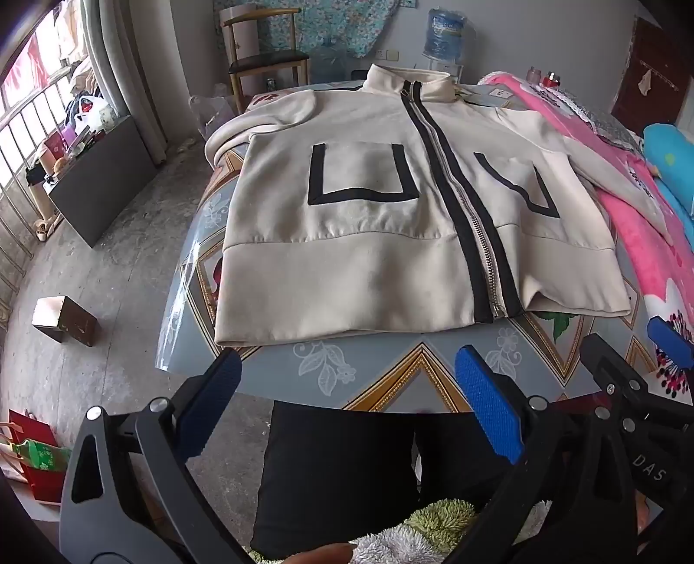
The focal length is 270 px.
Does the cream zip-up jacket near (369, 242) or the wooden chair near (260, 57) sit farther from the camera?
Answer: The wooden chair
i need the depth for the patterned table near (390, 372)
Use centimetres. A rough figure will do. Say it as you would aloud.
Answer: Eighteen centimetres
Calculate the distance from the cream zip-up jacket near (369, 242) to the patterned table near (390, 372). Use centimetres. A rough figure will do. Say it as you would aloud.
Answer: Eleven centimetres
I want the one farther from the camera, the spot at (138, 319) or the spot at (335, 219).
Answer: The spot at (138, 319)
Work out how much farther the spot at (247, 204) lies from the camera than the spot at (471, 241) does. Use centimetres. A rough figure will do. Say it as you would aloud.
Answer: Four centimetres
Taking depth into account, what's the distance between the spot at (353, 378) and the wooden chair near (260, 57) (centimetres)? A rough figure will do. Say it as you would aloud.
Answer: One hundred sixty-seven centimetres
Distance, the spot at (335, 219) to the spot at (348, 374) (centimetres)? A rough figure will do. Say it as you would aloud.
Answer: Fourteen centimetres
